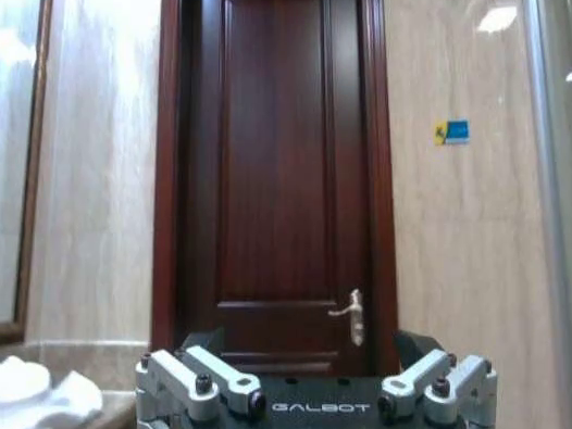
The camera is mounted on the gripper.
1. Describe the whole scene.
A tall, dark reddish-brown wooden door stands closed in the middle, with a metallic lever handle on its right side and pale stone-look walls on either side. A small blue and yellow sign is on the wall to the right, and some white items sit on a surface at the lower left. Silver and black gripper parts marked GALBOT are at the bottom of the view.
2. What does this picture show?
It shows a robot's gripper in front of a closed dark wooden door set between pale, marble-like walls.
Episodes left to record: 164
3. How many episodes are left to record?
164 episodes
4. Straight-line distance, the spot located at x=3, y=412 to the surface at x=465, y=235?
~1.29 meters
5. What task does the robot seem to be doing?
Possibly approaching a door to open it
